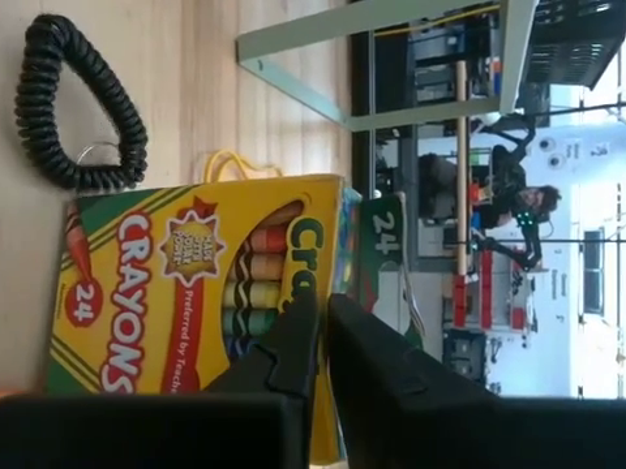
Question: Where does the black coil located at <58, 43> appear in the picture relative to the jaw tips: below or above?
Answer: above

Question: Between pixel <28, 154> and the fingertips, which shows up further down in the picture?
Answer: the fingertips

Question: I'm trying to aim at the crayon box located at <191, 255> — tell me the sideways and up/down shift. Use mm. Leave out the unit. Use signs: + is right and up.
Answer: -38, 8

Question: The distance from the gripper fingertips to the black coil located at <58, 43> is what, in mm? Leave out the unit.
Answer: 115

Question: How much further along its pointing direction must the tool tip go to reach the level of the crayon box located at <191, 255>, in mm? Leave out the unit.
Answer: 16

